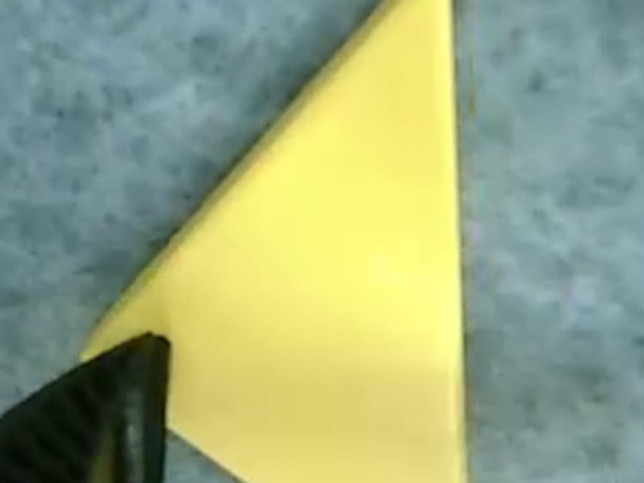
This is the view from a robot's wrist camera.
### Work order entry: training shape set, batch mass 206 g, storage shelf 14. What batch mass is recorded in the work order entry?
206 g

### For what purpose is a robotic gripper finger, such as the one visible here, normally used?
It is normally used to grasp and hold objects.

### What distance separates the yellow triangle seen at (x=350, y=310) from the spot at (x=277, y=164)? Report lengths in centimetres. No need to be exact. Answer in a sentence.
The spot at (x=277, y=164) lies at a distance from the yellow triangle seen at (x=350, y=310) of about 2 centimeters.

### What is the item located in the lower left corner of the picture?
A dark gripper finger

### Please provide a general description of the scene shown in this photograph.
A flat, pale yellow piece with straight edges lies on a mottled blue-grey surface and extends beyond the edges of the picture. A dark, ridged gripper finger enters from the lower left and overlaps part of the piece.

